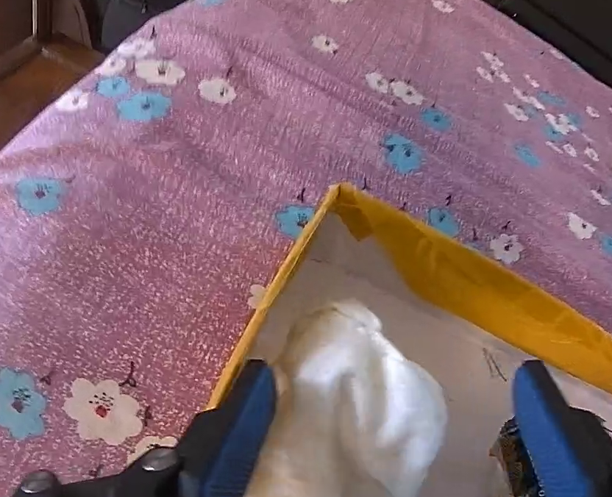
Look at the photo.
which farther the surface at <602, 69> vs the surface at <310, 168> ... surface at <602, 69>
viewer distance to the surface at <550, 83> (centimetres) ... 43.9
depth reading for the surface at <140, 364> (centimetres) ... 14.8
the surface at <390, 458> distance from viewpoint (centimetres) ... 12.0
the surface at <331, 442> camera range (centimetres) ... 12.0
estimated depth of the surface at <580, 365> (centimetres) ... 19.6
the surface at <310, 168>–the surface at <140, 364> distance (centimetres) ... 12.7
